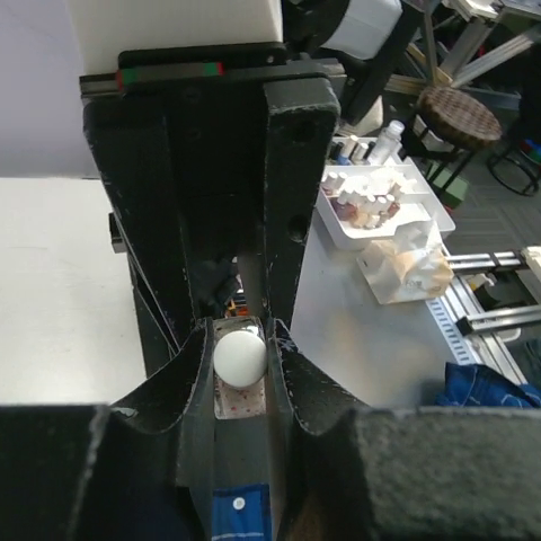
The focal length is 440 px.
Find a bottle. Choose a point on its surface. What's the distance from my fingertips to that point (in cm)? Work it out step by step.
Where the fingertips would meet: pixel (242, 328), depth ≈ 14.9 cm
Bottle: pixel (389, 138), depth ≈ 87.3 cm
Forward = object depth − fingertip depth = 87.3 − 14.9 = 72.4 cm
Right of the fingertips ≈ 28.2 cm
Down from the fingertips ≈ -29.3 cm
Distance = √(forward² + right² + down²) = √(72.4² + 28.2² + (-29.3)²) = 83.0 cm
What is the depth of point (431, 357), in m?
0.72
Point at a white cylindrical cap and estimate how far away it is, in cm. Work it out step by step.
Location: (239, 354)
Opposite edges: (239, 330), (239, 388)
Span in pixels = 388 − 330 = 58 px
Actual span ≈ 1.7 cm
Distance = focal length × actual span / span in pixels = 440 × 1.7 / 58 = 12.9 cm
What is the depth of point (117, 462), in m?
0.04
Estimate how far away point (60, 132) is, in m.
0.68
